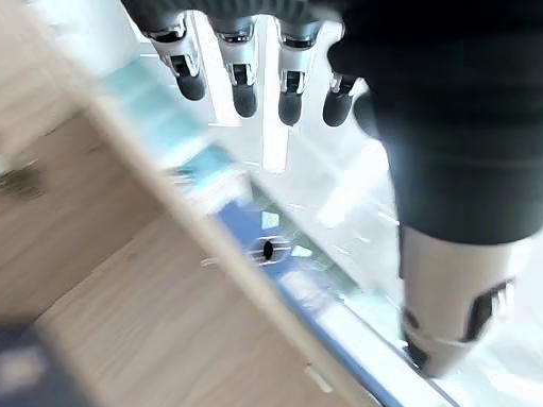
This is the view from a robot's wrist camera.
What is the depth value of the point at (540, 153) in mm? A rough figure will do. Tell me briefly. About 52 millimeters from the camera.
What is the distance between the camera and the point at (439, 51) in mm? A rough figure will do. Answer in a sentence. It's about 50 millimeters away.
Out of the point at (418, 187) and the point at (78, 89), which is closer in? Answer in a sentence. The point at (418, 187) sits closer.
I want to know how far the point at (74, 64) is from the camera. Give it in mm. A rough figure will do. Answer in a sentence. It's about 314 millimeters away.
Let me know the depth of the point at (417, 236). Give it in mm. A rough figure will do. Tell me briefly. Roughly 70 millimeters from the viewpoint.
